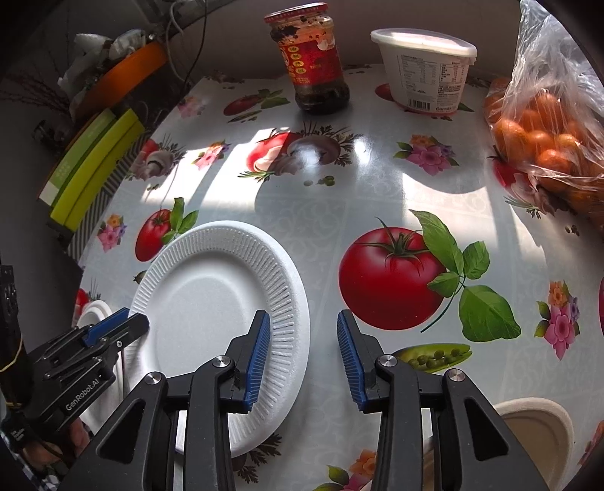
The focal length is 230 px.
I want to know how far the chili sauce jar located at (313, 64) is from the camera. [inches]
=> 7 in.
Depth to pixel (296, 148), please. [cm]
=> 21 cm.
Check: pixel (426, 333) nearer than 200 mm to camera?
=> Yes.
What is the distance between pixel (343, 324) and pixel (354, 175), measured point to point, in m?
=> 0.12 m.
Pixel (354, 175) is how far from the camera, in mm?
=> 177 mm.
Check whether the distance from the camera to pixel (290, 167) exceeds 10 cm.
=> Yes.
